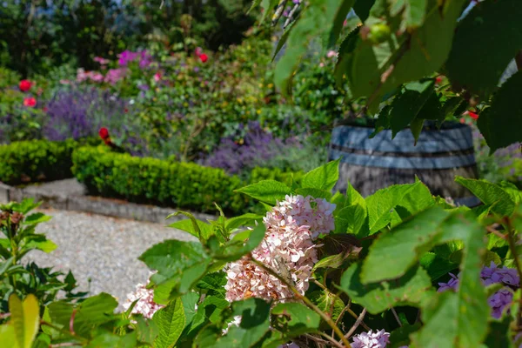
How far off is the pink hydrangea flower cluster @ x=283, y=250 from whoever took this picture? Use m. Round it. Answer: The pink hydrangea flower cluster @ x=283, y=250 sits about 1.2m away.
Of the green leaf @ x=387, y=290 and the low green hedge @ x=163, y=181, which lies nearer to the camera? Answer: The green leaf, by the look of it.
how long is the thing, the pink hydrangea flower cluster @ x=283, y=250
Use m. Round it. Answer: It's 0.2m long.
